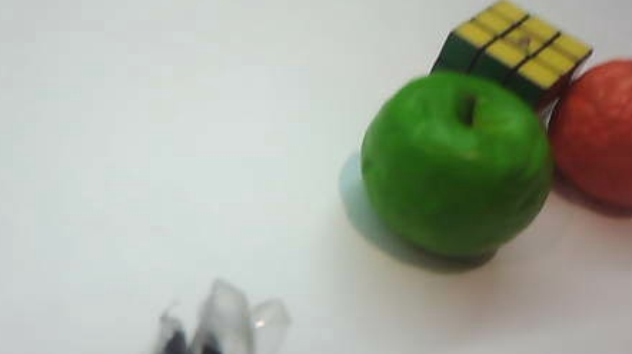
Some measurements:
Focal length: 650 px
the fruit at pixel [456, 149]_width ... 7.6 centimeters
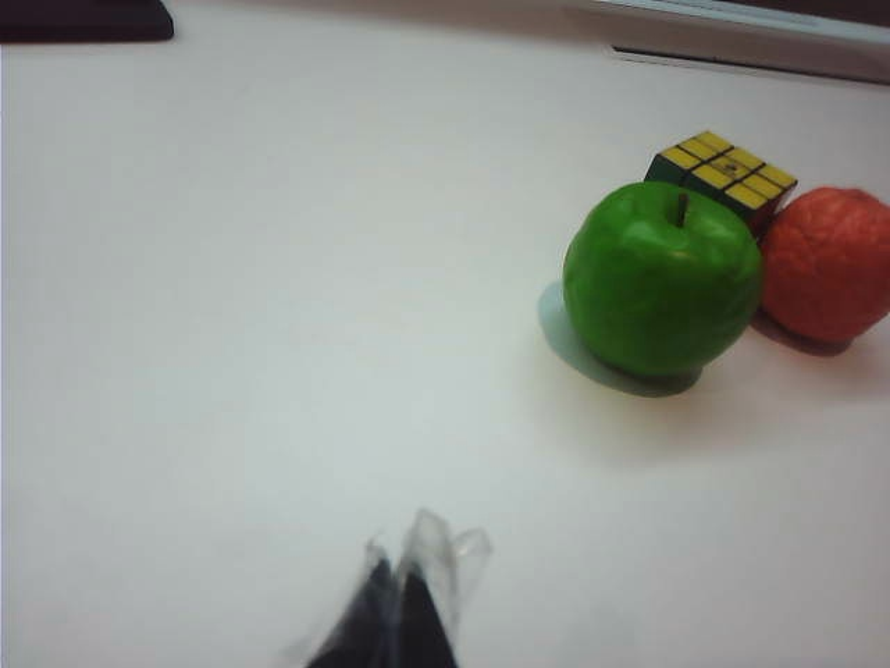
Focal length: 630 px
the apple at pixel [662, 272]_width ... 7.5 centimeters
